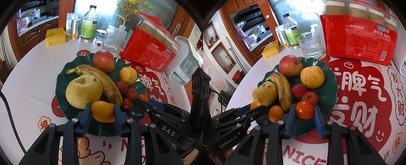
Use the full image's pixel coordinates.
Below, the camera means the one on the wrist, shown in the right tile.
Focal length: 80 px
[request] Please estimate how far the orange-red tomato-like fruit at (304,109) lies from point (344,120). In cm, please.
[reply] approximately 9.3 cm
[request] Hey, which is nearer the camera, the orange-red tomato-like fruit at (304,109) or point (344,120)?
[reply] the orange-red tomato-like fruit at (304,109)
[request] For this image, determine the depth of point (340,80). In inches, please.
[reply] approximately 7.6 in
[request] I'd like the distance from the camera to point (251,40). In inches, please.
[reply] approximately 34.1 in
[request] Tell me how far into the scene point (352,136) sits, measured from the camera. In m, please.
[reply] approximately 0.053 m
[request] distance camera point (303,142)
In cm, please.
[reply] approximately 13.1 cm
